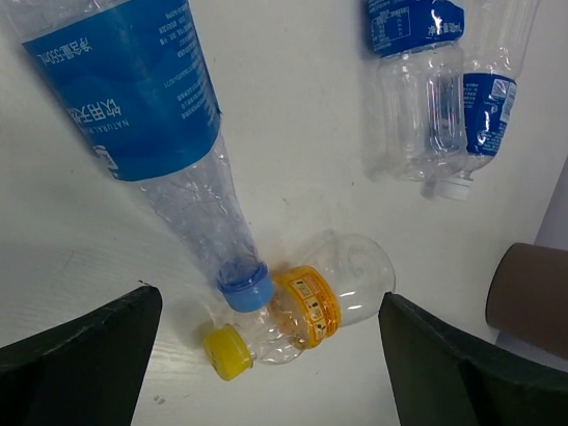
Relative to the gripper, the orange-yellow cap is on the left.
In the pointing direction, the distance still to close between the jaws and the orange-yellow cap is 31 mm.
